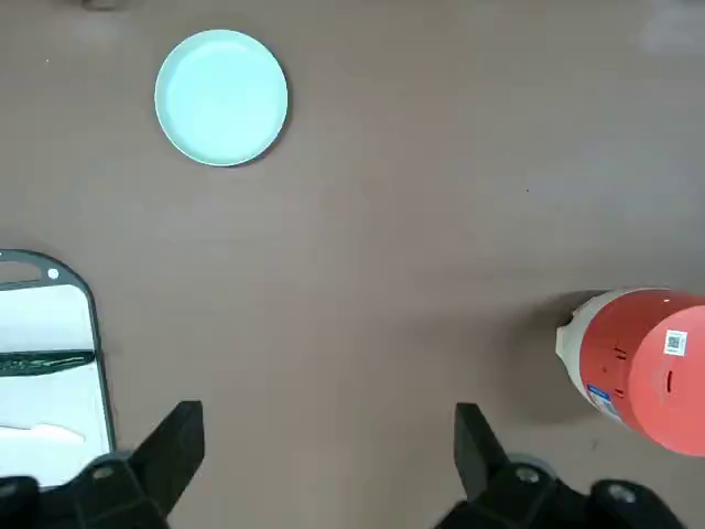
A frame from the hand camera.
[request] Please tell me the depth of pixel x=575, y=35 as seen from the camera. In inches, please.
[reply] 23.4
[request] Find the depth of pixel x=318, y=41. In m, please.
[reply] 0.598
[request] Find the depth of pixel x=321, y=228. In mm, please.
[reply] 616
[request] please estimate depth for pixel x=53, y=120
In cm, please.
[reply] 60.9
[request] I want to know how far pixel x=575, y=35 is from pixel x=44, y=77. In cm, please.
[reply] 75.4
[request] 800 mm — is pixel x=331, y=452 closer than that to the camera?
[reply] yes
